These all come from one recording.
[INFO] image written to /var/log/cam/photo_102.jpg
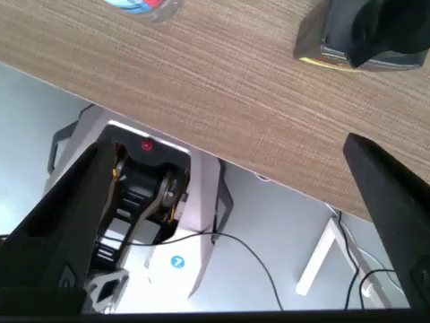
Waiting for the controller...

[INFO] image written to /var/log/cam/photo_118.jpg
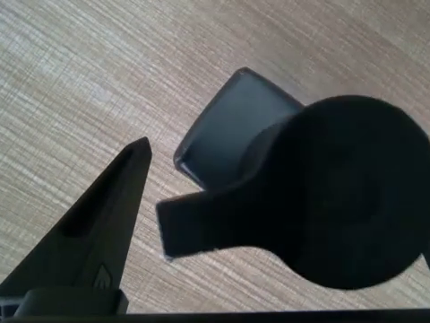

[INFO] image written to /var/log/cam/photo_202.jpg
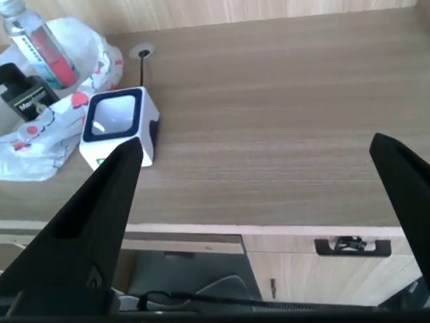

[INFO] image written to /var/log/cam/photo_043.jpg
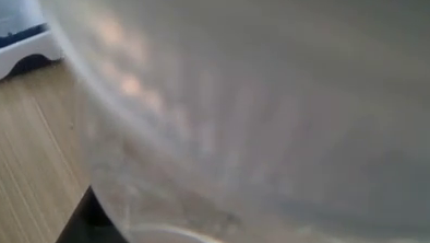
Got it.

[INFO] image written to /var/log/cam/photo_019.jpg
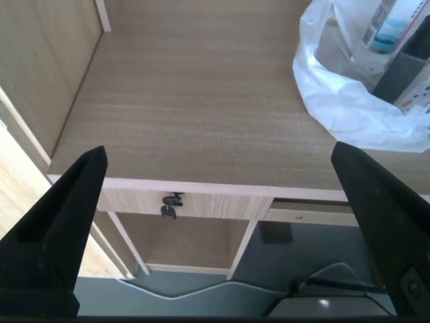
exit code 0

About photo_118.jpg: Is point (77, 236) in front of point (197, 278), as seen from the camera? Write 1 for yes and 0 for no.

1

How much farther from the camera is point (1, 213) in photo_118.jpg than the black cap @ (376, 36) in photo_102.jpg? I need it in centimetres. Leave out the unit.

3.2

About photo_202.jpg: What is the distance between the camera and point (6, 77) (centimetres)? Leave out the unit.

44.8

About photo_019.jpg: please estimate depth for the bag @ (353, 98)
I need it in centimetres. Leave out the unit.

40.1

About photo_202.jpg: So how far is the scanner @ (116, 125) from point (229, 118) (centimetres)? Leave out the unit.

18.0

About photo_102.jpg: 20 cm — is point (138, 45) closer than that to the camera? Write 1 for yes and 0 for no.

0

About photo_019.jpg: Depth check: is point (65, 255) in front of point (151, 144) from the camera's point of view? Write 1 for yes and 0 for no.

1

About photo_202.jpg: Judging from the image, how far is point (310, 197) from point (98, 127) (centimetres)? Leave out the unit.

32.7

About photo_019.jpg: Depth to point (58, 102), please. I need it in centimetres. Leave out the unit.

40.2

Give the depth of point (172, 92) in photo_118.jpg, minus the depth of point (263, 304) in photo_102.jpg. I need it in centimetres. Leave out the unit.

-95.8

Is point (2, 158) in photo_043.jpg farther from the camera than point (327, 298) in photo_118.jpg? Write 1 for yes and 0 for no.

1

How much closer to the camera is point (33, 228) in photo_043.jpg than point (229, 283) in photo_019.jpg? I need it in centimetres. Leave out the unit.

62.3

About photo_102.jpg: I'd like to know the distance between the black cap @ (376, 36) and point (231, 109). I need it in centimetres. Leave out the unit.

15.3

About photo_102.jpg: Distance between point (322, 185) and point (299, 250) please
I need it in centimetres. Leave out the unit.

85.4

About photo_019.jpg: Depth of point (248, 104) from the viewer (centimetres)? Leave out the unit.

46.9

